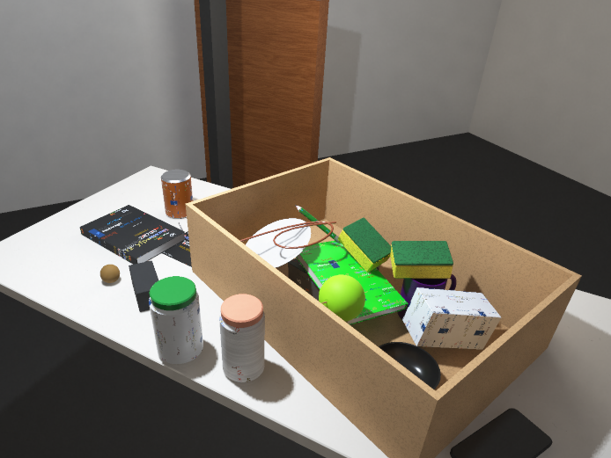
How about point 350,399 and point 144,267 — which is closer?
point 350,399

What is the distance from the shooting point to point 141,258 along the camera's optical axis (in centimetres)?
102.0

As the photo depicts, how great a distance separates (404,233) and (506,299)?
0.249m

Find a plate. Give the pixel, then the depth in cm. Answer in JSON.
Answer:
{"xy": [285, 239], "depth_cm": 95.9}

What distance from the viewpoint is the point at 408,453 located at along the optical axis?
0.627 m

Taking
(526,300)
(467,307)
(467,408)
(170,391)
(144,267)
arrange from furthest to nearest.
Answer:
(170,391) → (144,267) → (526,300) → (467,307) → (467,408)

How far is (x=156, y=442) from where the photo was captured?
1.619 m

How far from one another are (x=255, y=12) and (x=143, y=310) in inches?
74.58

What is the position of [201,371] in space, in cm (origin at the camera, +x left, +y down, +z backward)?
(17.8, 24.3, -78.0)

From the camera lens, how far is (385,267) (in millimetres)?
1060

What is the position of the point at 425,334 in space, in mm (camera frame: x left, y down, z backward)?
(-204, 180, -797)

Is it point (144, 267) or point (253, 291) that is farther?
point (144, 267)

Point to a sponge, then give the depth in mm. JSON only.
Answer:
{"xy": [421, 259], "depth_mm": 848}

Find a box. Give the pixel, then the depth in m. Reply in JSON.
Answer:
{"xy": [143, 282], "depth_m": 0.898}

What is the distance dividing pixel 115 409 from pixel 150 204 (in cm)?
93.4

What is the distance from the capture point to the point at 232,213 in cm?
100.7

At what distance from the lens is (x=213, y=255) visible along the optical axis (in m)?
0.901

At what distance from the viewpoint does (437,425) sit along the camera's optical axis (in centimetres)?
60.2

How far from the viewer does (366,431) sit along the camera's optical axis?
68.9 cm

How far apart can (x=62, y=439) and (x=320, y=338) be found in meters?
1.393
